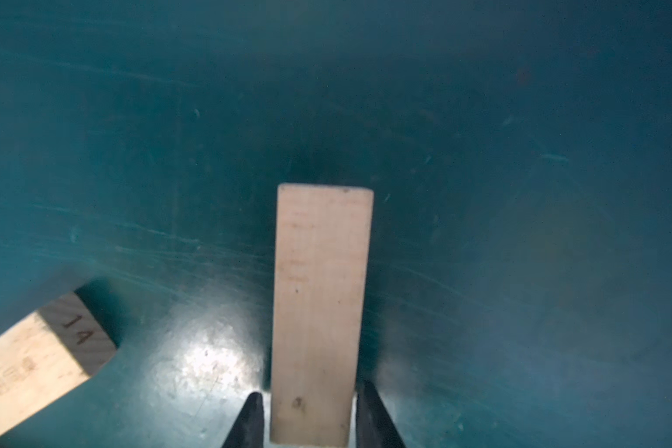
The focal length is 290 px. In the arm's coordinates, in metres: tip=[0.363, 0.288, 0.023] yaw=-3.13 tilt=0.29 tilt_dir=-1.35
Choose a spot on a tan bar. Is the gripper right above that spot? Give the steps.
Tan bar: at (320, 293)
Going straight down, the gripper lands at: (292, 406)
Gap right in the picture ≈ 0.008 m
Gap up in the picture ≈ 0.039 m
Picture right, in the arm's axes = (cos(yaw), sin(yaw)) = (cos(-3.13), sin(-3.13)) = (-1.000, -0.012)
Picture up, in the arm's axes = (-sin(yaw), cos(yaw)) = (0.012, -1.000)
Move = gap right × picture right + gap up × picture up = 0.008 × (-1.000, -0.012) + 0.039 × (0.012, -1.000) = (-0.008, -0.039) m
Goal = tip + move = (0.363, 0.288) + (-0.008, -0.039) = (0.355, 0.249) m
Distance to move = √((-0.008)² + (-0.039)²) = 0.040 m
Lined up (within 0.02 m)? 0.040 ≥ 0.02, so no
